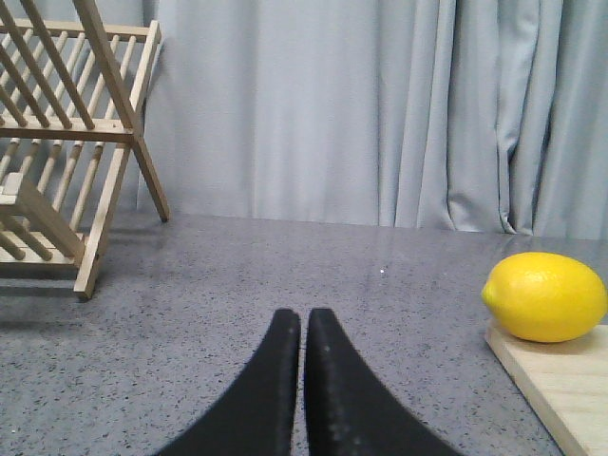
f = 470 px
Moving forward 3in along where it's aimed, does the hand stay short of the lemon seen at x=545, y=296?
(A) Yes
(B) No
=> (A) Yes
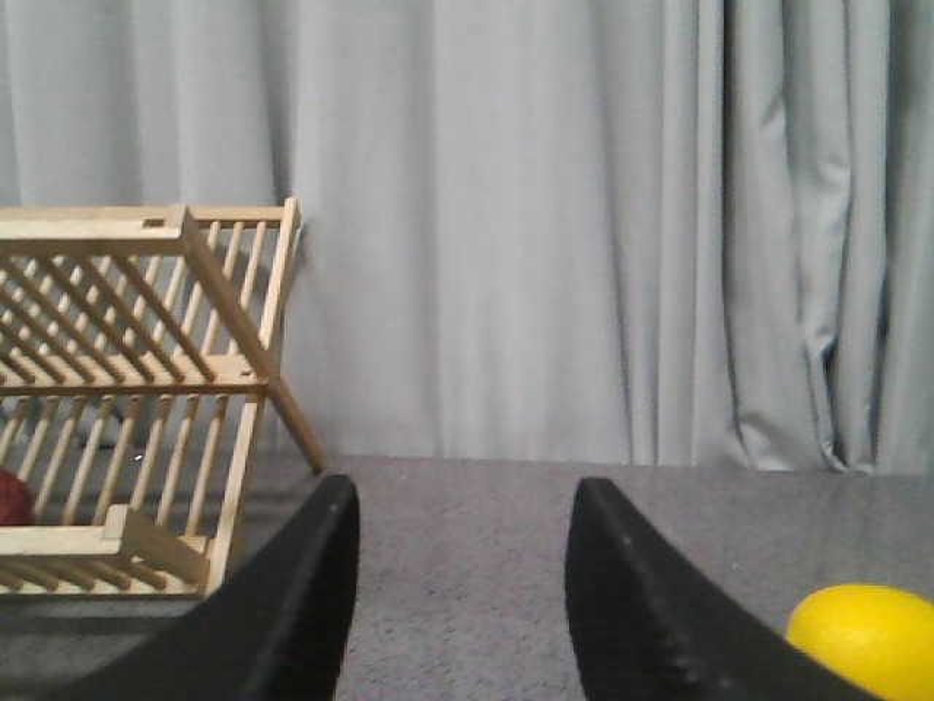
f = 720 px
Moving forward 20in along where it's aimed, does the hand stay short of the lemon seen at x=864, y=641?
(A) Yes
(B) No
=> (B) No
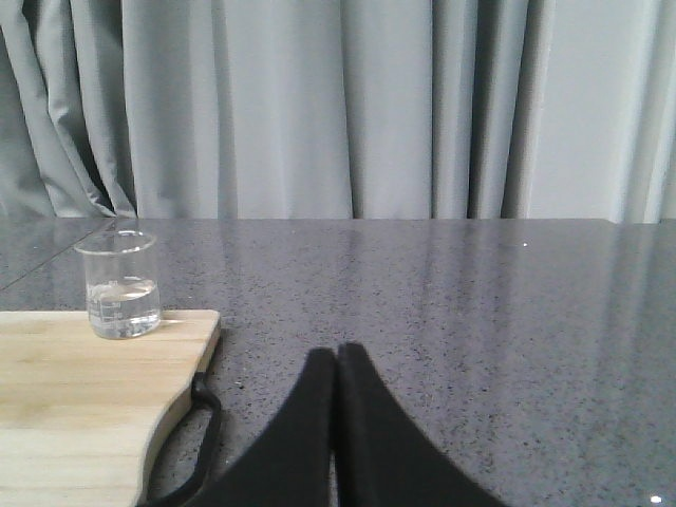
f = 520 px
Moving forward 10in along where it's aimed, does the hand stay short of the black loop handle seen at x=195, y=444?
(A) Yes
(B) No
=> (B) No
